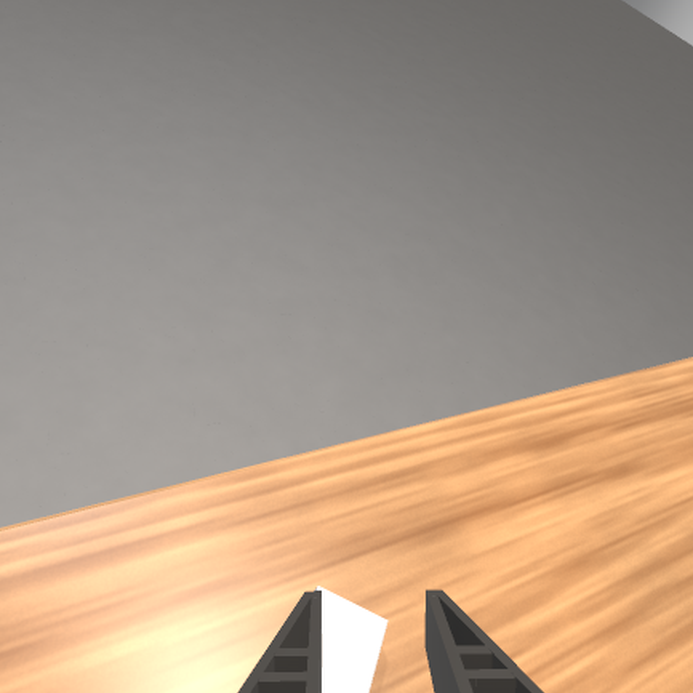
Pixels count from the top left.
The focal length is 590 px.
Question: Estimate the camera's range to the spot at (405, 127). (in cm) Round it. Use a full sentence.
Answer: The spot at (405, 127) has a depth from the camera of 194 cm.

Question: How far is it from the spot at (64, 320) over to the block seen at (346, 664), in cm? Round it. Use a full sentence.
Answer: Measured in 3D, the distance from the spot at (64, 320) to the block seen at (346, 664) is 99 cm.

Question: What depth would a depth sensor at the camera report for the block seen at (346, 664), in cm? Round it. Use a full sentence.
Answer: Relative to the camera, the block seen at (346, 664) sits at a depth of 15 cm.

